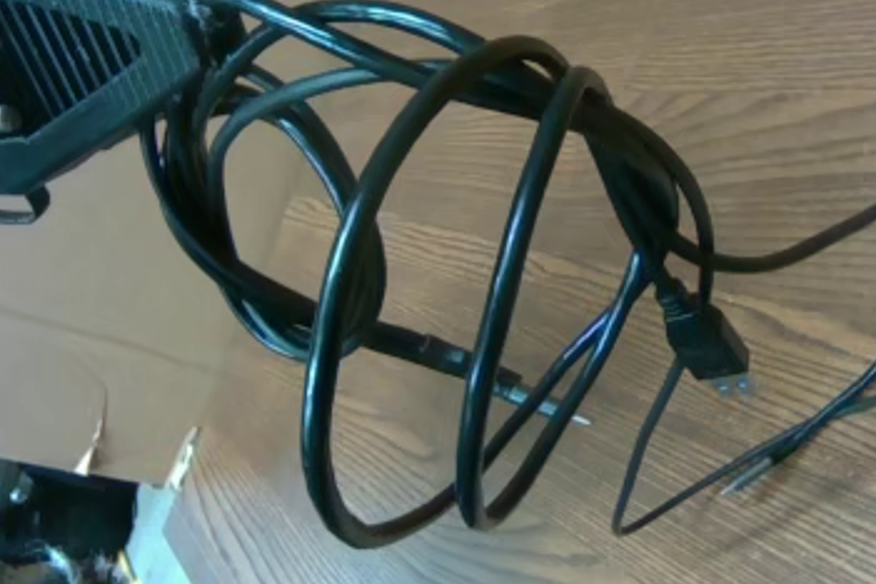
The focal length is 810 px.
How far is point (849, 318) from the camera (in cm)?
38.9
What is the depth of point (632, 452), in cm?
46.2
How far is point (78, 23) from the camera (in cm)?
18.4
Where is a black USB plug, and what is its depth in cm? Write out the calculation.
Position in the image: (702, 338)
Opposite edges: (680, 361), (730, 328)
Apparent size = sqrt((730 - 680)^2 + (361 - 328)^2) = 60 px
Actual size ≈ 1.5 cm
Depth = focal length * actual size / apparent size = 810 * 1.5 / 60 = 20.2 cm
